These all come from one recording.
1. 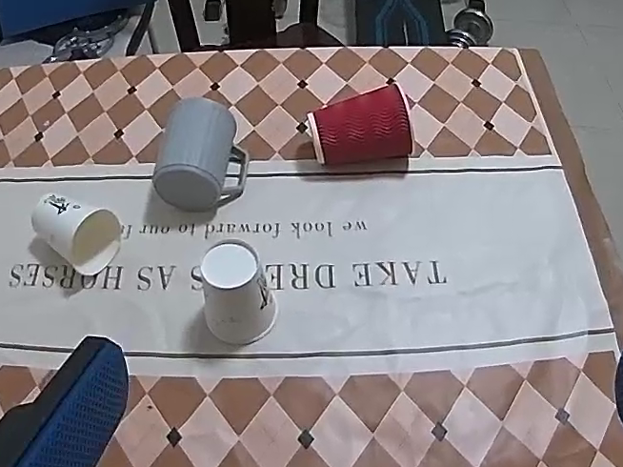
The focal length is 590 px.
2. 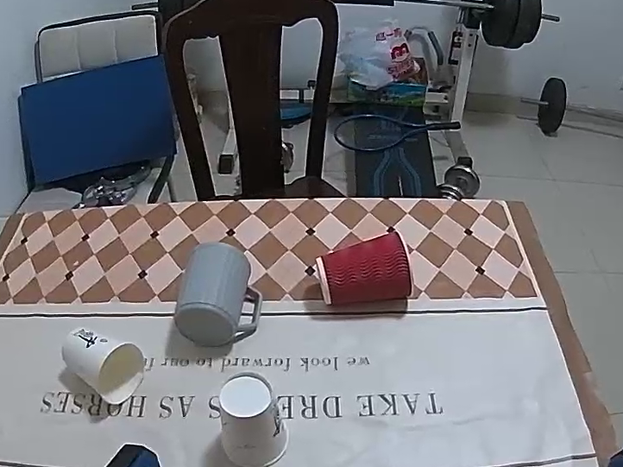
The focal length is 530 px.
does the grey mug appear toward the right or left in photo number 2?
Left.
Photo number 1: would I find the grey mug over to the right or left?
Left.
